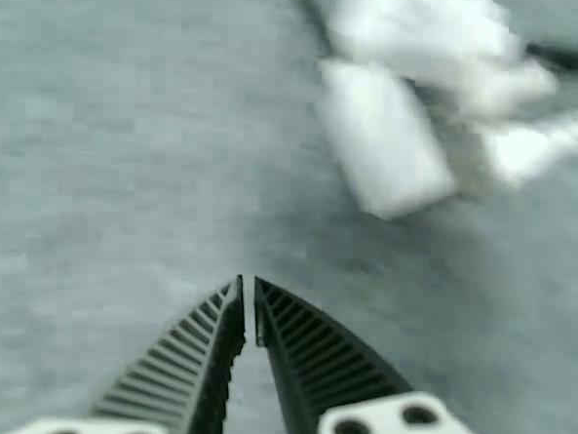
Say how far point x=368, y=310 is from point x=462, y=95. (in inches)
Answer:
3.5 inches
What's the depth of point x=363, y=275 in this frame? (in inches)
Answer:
6.6 inches
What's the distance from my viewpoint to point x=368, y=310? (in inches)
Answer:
6.5 inches
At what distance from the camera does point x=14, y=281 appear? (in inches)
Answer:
6.3 inches
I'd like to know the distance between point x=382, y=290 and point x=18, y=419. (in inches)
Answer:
5.5 inches
